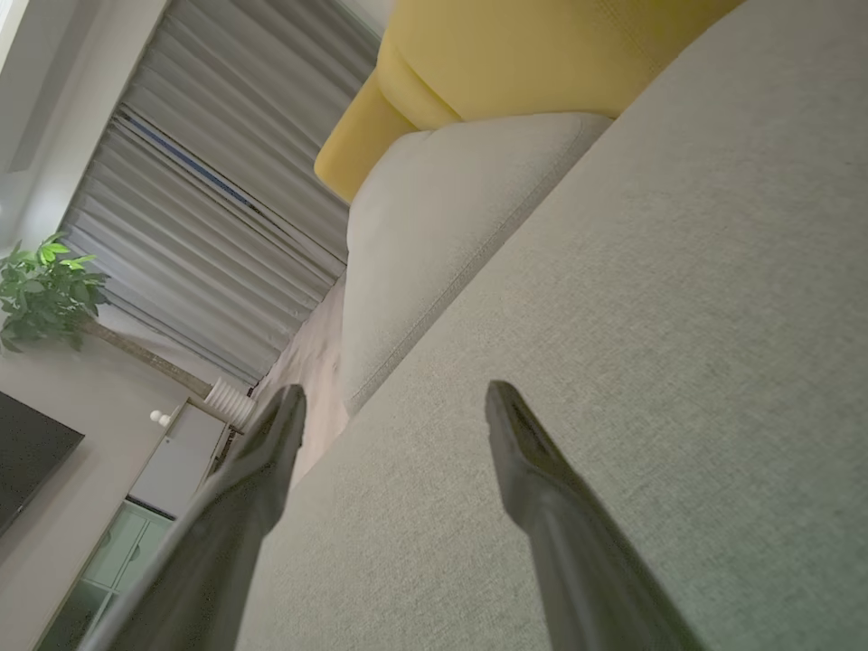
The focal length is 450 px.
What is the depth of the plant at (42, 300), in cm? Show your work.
Physical size ~ 79.0 cm
Edges: (15, 352), (69, 251)
Size in the image = sqrt((69 - 15)**2 + (352 - 251)**2) = 115 px
Distance from the camera = focal length * physical size / size in the image = 450 * 79.0 / 115 = 309.1 cm
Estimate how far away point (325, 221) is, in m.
3.653
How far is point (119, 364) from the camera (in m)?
3.424
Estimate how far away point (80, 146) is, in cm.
325.1
